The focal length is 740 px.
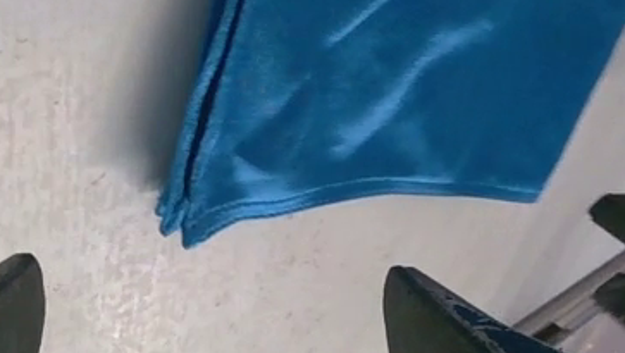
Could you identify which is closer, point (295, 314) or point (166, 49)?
point (166, 49)

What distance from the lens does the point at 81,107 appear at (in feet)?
0.558

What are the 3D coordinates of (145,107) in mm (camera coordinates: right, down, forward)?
(-43, -18, 186)

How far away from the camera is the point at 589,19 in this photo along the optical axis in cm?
35.3

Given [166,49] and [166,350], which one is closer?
[166,49]

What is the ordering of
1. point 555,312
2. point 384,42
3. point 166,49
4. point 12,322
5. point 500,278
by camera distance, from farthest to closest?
point 555,312
point 500,278
point 384,42
point 166,49
point 12,322

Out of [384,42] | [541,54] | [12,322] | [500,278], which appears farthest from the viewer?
[500,278]

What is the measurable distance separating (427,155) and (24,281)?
20.7 cm

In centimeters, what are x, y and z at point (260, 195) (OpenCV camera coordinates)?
(-1.7, 0.6, 23.3)

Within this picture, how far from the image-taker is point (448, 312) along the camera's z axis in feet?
0.376

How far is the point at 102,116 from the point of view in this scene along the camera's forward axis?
0.580ft

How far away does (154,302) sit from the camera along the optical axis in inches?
9.25

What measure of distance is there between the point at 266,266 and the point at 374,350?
15.6cm

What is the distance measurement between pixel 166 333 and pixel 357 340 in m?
0.151

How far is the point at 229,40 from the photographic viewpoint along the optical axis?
188mm

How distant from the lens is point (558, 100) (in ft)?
1.229

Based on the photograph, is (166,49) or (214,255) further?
(214,255)

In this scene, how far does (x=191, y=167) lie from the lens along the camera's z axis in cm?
20.0

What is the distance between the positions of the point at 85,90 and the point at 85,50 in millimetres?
10

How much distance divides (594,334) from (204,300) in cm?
62.8

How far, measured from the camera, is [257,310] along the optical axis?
287mm

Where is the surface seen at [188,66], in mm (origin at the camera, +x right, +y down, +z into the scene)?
(-32, -28, 189)

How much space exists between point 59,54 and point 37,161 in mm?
28
